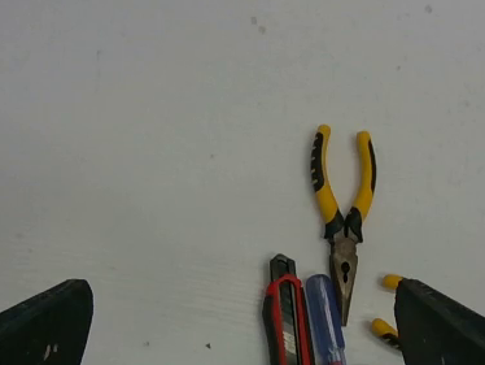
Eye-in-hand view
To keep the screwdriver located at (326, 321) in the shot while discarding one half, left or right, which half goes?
Left
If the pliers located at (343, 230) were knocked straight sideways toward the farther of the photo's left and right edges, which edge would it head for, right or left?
Left
